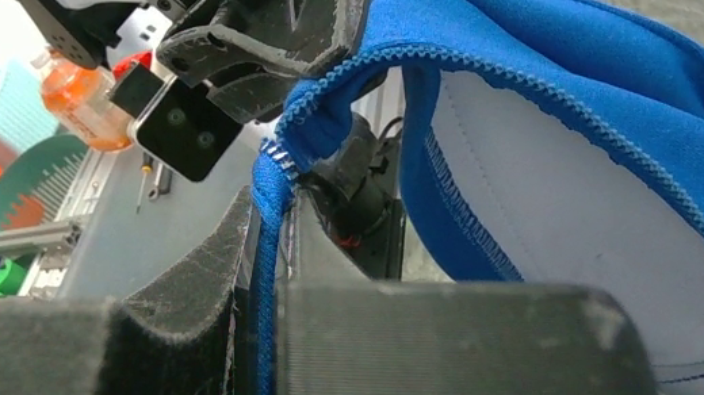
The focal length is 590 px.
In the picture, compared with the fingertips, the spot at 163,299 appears lower.
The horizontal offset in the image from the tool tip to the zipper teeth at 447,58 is 1.5 inches to the right.
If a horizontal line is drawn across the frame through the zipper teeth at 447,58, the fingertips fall below it.
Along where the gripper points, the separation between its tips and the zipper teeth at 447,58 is 0.7 inches.
